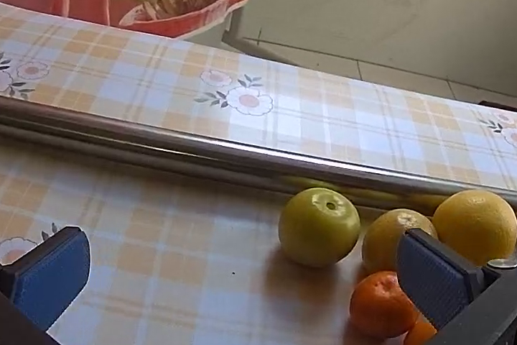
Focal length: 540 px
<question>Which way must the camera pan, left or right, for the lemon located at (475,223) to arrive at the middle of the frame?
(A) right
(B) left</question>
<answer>(A) right</answer>
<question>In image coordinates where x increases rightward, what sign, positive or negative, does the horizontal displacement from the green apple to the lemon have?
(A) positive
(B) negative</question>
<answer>(A) positive</answer>
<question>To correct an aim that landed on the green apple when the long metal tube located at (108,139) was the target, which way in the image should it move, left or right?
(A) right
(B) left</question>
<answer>(B) left</answer>
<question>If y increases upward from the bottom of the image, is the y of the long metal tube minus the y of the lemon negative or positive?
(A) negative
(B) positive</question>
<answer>(B) positive</answer>
